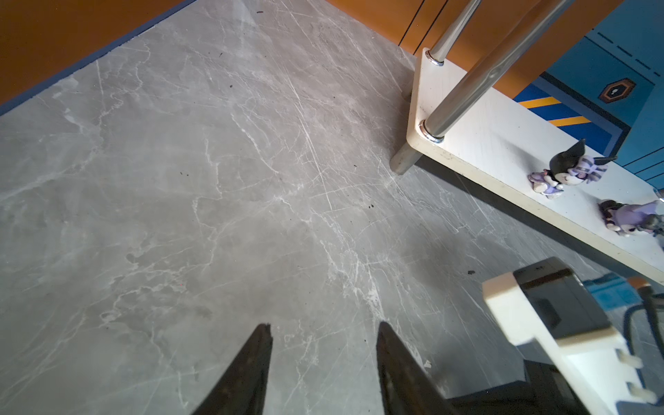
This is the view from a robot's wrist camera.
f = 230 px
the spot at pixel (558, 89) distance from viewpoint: 18.9 inches
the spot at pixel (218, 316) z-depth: 6.8 inches
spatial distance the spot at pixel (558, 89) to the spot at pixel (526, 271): 22.4 inches
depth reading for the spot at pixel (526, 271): 5.3 inches
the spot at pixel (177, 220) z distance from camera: 7.5 inches
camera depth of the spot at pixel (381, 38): 18.3 inches
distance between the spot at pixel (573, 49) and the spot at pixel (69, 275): 29.8 inches
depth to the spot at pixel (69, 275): 6.1 inches
